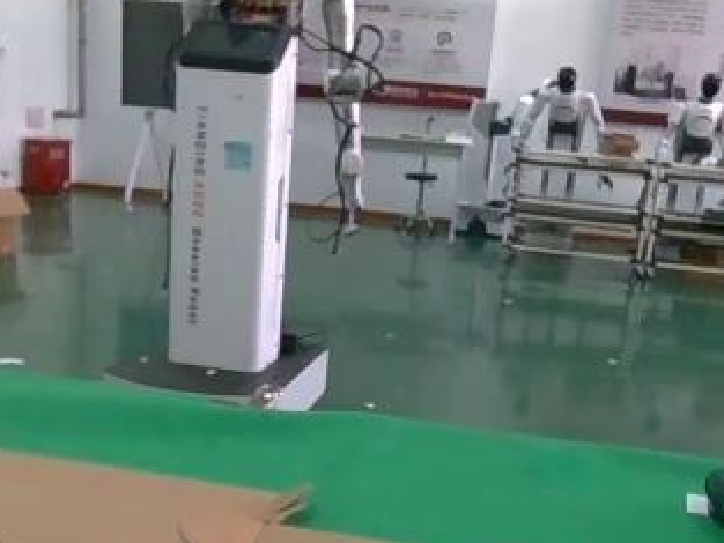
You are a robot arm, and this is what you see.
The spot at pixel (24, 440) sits 0.72 meters from the camera.
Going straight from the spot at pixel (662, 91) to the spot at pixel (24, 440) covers 6.30 meters.
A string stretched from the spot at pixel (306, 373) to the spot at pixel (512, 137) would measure 3.89 meters.
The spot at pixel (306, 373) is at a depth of 2.78 meters.
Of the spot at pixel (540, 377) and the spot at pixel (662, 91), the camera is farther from the spot at pixel (662, 91).
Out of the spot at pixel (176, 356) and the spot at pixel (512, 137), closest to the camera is the spot at pixel (176, 356).
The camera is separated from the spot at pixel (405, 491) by 0.68 meters.
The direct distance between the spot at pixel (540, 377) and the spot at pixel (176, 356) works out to 1.71 meters.
